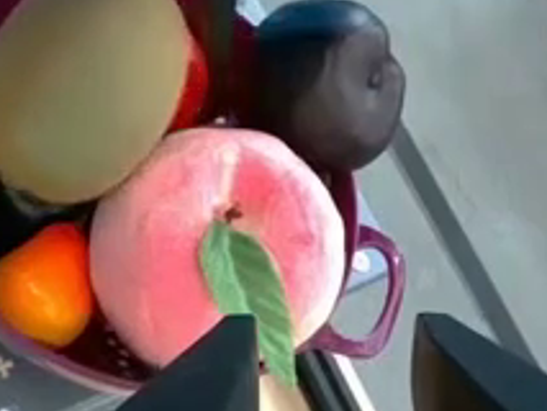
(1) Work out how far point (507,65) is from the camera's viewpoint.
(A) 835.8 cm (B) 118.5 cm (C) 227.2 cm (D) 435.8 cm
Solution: C
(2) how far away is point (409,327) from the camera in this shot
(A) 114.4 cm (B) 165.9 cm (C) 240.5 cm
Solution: B
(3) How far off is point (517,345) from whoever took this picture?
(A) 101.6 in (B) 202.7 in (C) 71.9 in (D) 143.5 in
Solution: C
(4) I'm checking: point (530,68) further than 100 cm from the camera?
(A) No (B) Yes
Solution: B
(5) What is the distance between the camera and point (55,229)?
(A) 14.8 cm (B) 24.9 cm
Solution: B
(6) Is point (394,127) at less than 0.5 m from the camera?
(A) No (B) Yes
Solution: B
